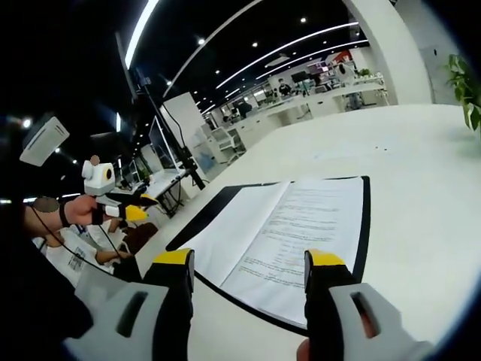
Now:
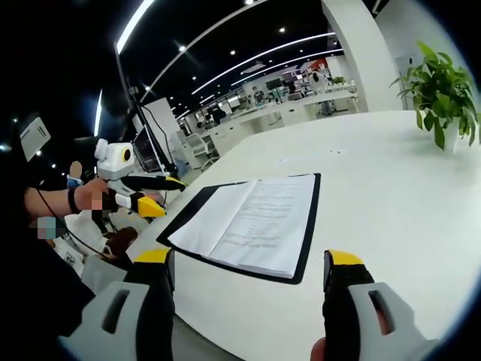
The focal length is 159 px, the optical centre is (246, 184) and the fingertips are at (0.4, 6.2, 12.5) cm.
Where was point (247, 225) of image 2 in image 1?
[275, 248]
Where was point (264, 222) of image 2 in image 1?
[298, 247]
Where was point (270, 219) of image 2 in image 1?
[307, 242]
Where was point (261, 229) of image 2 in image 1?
[293, 257]
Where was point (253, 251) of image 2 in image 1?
[280, 291]
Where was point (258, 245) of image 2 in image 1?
[287, 282]
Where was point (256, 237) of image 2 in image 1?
[286, 268]
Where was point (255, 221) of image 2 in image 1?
[286, 243]
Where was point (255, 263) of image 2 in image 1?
[282, 311]
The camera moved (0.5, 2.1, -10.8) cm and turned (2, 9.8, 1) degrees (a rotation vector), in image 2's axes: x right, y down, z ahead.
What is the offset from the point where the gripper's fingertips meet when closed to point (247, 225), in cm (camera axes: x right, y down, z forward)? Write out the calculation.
In image 1: (275, 248)
Lens distortion: too large to triangulate
Depth by eye ≈ 35.6 cm
Right of the camera ≈ 0.2 cm
Down from the camera ≈ 9.4 cm
Offset = (right, down, depth) − fingertips = (0.2, 9.4, 35.6) − (0.4, 6.2, 12.5) = (-0.2, 3.2, 23.1) cm
Between the fingers? no
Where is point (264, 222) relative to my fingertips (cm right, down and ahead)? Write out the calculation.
In image 1: (298, 247)
Lens distortion: too large to triangulate
Depth by eye ≈ 34.2 cm
Right of the camera ≈ 3.8 cm
Down from the camera ≈ 8.6 cm
Offset = (right, down, depth) − fingertips = (3.8, 8.6, 34.2) − (0.4, 6.2, 12.5) = (3.4, 2.4, 21.7) cm
Between the fingers? no
